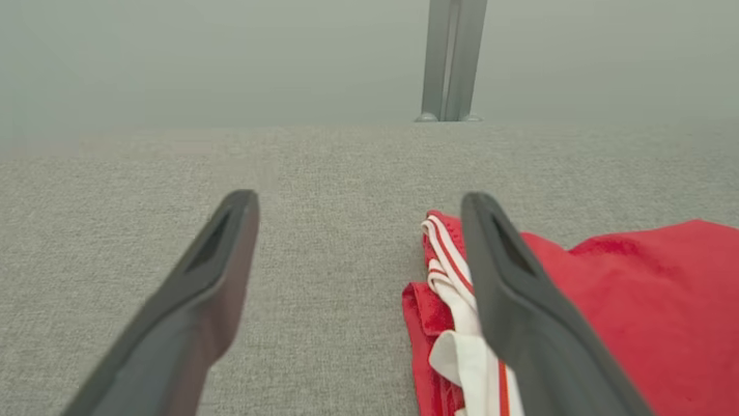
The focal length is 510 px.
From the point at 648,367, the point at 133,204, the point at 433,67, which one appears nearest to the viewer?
the point at 648,367

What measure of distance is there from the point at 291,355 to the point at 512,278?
18.2 centimetres

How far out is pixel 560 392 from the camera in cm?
6.9

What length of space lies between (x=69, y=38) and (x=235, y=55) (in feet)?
0.763

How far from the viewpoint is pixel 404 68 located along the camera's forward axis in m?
0.756

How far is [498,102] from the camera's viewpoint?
2.595ft

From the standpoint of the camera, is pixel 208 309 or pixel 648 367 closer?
pixel 208 309

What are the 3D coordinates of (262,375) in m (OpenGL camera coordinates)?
(-0.049, -0.076, -0.236)

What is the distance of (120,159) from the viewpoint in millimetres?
405

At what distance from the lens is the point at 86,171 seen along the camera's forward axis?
0.387 metres

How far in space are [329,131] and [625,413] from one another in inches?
16.18

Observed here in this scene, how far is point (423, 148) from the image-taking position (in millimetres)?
421

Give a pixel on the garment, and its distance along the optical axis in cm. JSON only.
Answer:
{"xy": [716, 364], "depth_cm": 20.9}

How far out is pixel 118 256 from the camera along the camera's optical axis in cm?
29.8

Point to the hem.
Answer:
(478, 364)

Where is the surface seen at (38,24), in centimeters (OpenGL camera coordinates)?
(-45.9, 25.5, -66.2)

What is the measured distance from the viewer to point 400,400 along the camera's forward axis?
22.9cm

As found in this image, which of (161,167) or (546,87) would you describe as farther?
(546,87)

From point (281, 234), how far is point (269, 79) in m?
0.483
